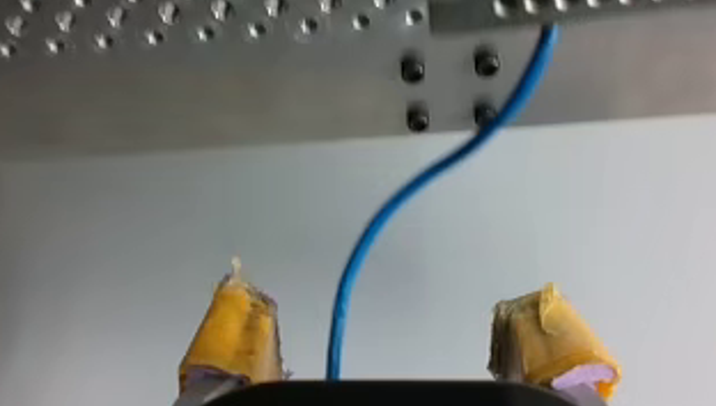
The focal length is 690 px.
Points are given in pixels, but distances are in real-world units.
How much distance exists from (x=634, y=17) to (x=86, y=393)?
2.091ft

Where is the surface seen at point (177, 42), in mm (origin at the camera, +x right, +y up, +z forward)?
(-71, 63, 276)

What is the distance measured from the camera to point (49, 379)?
71.3cm

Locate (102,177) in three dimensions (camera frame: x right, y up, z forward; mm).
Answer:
(-286, 28, 785)

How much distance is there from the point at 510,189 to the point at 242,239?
0.951 feet

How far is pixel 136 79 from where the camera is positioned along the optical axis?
292 millimetres

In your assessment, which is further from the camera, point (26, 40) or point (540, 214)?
point (540, 214)

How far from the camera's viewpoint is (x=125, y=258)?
749mm

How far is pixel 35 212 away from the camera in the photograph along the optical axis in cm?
78.4

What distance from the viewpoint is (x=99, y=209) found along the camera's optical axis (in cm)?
77.3

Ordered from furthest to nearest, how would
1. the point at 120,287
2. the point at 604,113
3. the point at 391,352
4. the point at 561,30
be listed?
the point at 120,287, the point at 391,352, the point at 604,113, the point at 561,30

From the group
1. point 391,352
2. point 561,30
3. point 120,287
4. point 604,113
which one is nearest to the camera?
point 561,30

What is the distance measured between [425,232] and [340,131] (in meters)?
0.419

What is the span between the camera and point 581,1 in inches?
10.01

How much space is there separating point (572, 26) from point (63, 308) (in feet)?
2.110

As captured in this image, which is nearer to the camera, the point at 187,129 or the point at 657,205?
the point at 187,129

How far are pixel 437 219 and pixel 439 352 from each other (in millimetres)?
138

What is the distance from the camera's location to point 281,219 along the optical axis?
2.430ft

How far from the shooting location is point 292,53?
27.9cm

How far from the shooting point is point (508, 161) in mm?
733

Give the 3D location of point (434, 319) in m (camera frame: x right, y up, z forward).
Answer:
(0.078, -0.119, 0.697)

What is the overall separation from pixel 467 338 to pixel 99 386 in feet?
1.218
